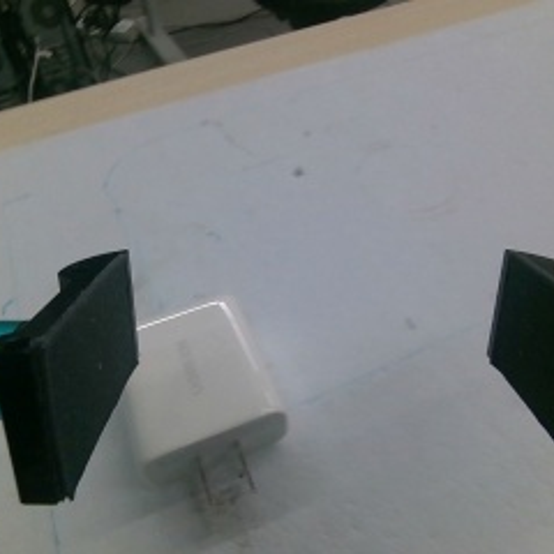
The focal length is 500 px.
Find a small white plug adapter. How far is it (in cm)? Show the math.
Pixel: (201, 386)
Edge pixels: (159, 319), (217, 452)
Size in pixels = √((217 − 159)² + (452 − 319)²) = 145 px
True size ≈ 4.9 cm
Depth = focal length × true size / size in pixels = 500 × 4.9 / 145 = 16.9 cm
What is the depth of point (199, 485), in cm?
16.6
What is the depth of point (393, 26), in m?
0.352
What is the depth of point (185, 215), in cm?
24.4
